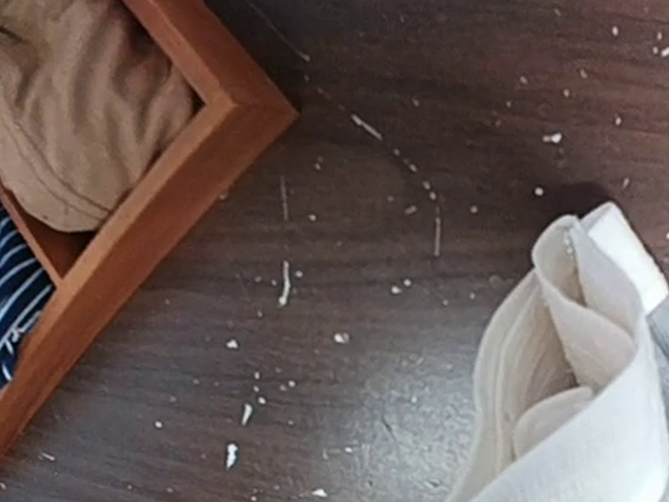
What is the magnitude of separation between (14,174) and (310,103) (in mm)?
100

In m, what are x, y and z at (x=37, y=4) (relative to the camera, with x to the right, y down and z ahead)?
(-0.095, -0.078, 0.159)

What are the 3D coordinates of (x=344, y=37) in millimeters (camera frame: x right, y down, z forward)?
(2, -73, 191)

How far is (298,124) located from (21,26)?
0.328 feet

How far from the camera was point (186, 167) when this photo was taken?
0.542ft

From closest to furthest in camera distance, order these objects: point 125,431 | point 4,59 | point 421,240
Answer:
point 4,59, point 421,240, point 125,431

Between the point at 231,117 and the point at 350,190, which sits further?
the point at 350,190

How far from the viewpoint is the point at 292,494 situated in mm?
226

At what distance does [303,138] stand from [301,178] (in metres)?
0.014

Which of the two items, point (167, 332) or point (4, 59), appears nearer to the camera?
point (4, 59)

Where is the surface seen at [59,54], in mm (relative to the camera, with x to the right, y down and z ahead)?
(-84, -60, 160)

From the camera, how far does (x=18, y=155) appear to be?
0.161 meters

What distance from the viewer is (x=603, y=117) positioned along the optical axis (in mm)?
169

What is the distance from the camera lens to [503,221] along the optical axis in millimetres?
184

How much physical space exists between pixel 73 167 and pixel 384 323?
116 millimetres

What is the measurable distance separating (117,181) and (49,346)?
0.078 metres

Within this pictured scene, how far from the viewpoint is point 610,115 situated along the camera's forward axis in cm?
16.8

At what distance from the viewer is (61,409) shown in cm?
26.0

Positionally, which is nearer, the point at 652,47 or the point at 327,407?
the point at 652,47

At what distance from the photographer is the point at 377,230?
0.198m

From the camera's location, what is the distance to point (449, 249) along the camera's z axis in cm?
19.2

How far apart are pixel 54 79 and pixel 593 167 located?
169 millimetres

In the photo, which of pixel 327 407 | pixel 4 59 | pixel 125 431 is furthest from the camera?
pixel 125 431
